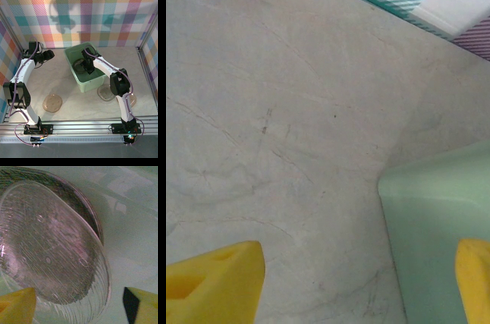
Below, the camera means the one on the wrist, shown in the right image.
Checking alignment with the bin at x=460, y=211: does the arm go left or right? Format: JSON
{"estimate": "right"}
If I'm looking through this camera, how far away is the bin at x=460, y=211? Measure in inches. Format: JSON
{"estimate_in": 8.2}
